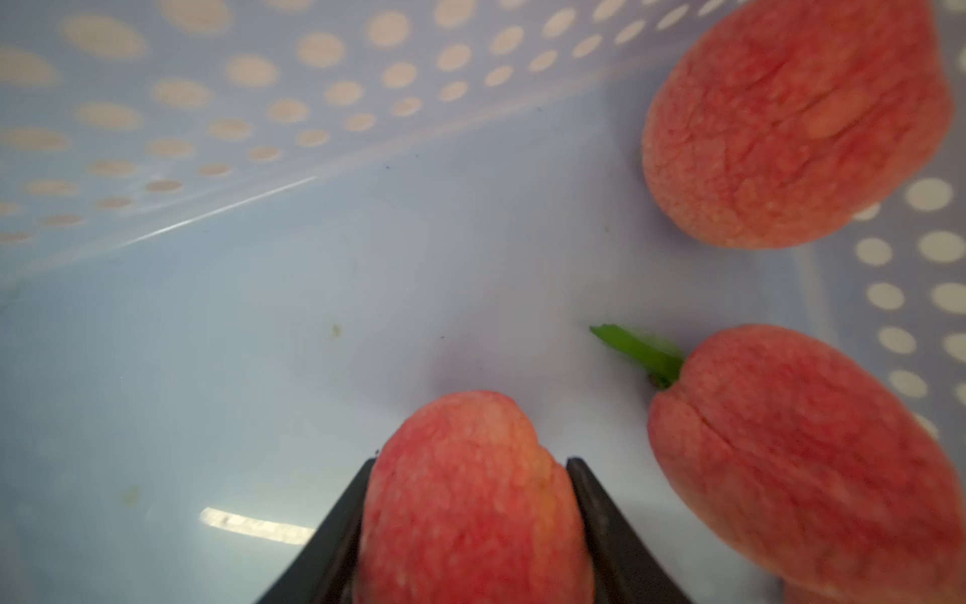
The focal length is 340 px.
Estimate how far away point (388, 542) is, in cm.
6.5
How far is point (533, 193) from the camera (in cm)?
11.6
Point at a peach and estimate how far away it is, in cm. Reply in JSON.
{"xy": [471, 517], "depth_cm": 6.6}
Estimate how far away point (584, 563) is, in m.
0.068
